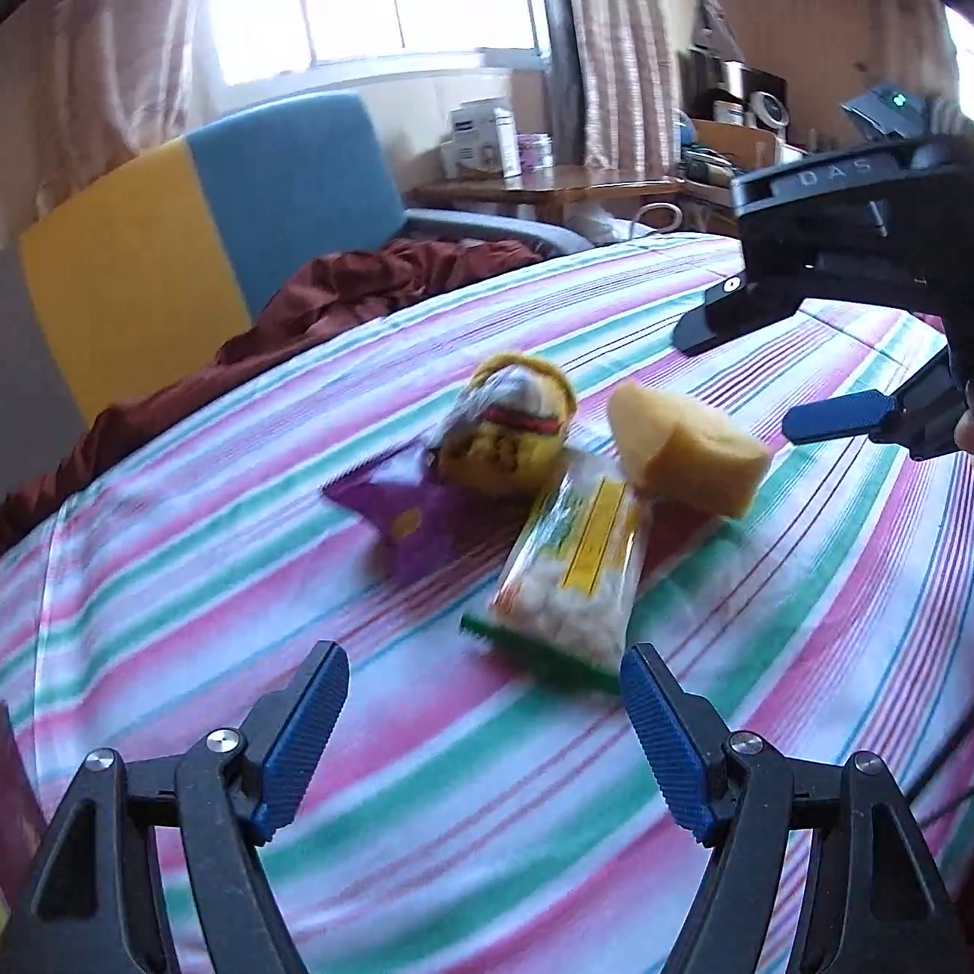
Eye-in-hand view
Prompt: Which of the yellow round snack pack or the yellow sponge would a right-to-left scan of the image pass over first?
1) the yellow round snack pack
2) the yellow sponge
Response: 2

Prompt: Sweeping the yellow sponge closer to the purple packet at (401, 516): fingers go on which side of the yellow sponge, right or left, in the camera view?
1) left
2) right
Response: 2

